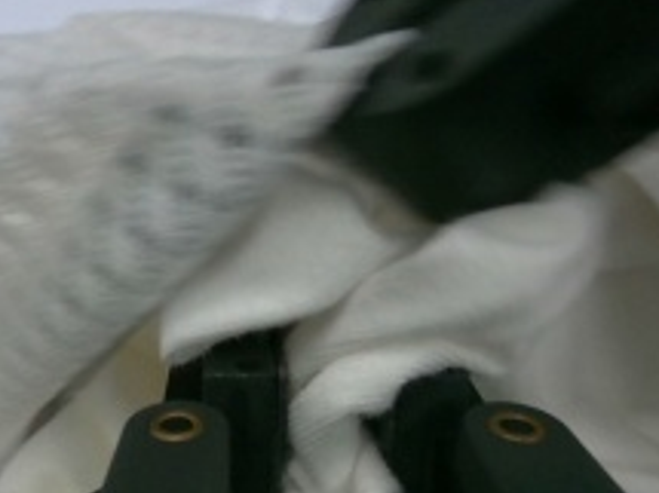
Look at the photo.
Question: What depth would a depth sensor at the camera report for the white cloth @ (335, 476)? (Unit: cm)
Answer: 8.2 cm

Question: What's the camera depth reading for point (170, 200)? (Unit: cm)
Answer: 8.5 cm

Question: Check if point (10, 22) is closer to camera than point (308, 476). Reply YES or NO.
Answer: NO

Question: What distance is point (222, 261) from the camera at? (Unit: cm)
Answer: 8.8 cm

